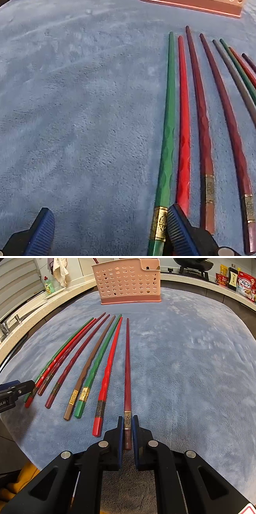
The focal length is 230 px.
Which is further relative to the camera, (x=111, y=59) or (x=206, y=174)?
(x=111, y=59)

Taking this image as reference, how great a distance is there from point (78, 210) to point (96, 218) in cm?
1.1

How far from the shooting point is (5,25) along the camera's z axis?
23.8 cm

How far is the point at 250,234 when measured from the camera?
119 millimetres

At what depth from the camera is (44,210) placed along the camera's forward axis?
0.106 m

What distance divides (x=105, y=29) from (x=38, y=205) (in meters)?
0.198

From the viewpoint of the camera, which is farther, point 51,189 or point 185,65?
point 185,65

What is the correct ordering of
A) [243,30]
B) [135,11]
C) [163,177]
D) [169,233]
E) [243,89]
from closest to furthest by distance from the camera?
[169,233], [163,177], [243,89], [135,11], [243,30]

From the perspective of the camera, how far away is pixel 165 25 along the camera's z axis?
263 mm

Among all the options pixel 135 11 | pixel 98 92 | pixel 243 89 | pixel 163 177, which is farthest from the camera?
pixel 135 11

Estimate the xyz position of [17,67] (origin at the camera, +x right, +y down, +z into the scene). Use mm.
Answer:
(-100, -58, 188)

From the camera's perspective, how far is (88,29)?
23.7cm

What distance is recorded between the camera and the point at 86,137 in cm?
15.1

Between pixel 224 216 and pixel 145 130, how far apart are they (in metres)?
0.080

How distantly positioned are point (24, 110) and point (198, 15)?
11.26 inches

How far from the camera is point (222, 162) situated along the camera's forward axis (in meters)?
0.153

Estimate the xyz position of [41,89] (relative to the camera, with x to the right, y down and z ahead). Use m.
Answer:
(-0.069, -0.032, 0.173)

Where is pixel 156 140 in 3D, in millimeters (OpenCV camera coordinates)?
(19, 8, 156)

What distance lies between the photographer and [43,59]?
19.7 cm

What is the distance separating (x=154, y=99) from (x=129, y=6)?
0.184 m

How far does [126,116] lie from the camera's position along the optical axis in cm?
16.5

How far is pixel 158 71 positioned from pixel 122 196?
121mm

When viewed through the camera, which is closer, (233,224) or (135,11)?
(233,224)
